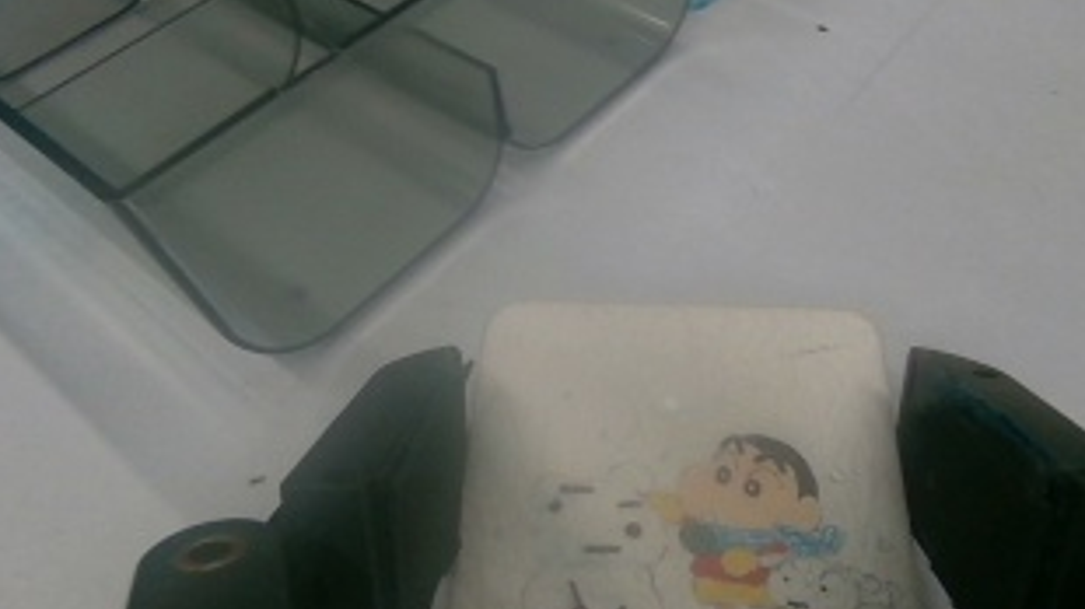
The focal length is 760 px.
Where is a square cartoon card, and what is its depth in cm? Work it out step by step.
Position in the image: (687, 582)
Opposite edges: (462, 515), (903, 524)
Span in the image = sqrt((903 - 462)^2 + (524 - 515)^2) = 441 px
Actual span ≈ 5.1 cm
Depth = focal length * actual span / span in the image = 760 * 5.1 / 441 = 8.8 cm
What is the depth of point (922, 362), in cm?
9.3
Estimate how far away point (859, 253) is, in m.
0.139
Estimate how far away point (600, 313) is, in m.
0.101
